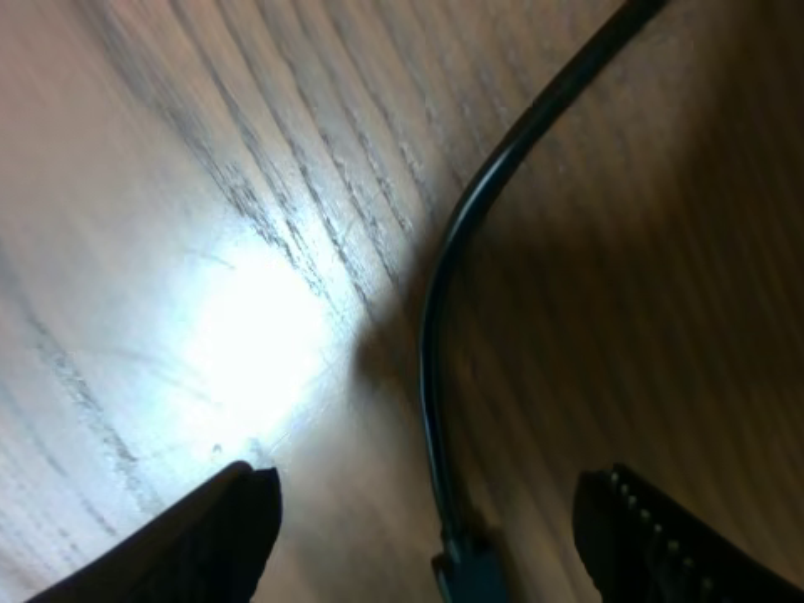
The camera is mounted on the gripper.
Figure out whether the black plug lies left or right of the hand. Right.
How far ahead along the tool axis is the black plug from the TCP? 0.7 inches.
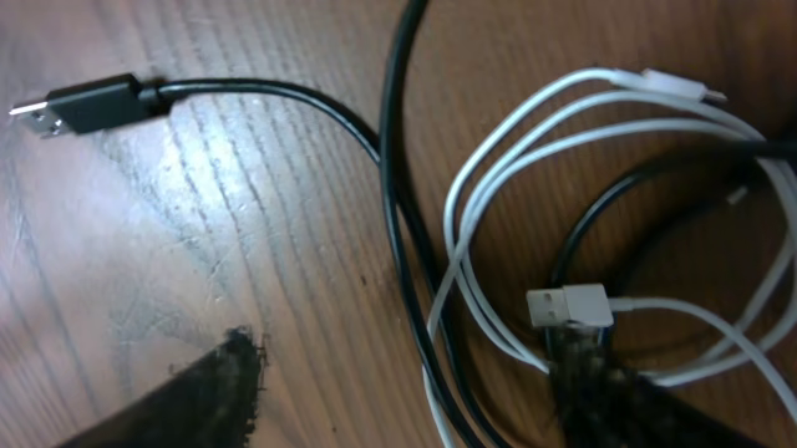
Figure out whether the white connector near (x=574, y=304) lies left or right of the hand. Right.
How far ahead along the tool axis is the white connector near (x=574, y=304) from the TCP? 1.6 inches.
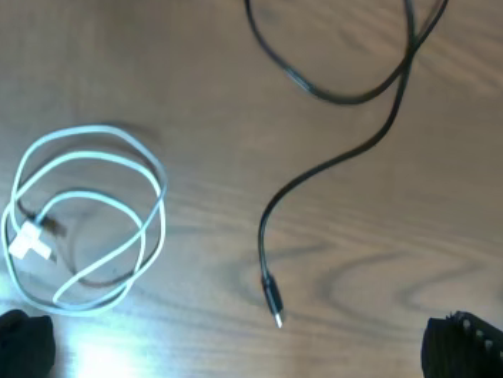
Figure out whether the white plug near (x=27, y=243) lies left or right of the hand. Left.
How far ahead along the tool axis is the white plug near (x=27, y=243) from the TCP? 8.5 inches.
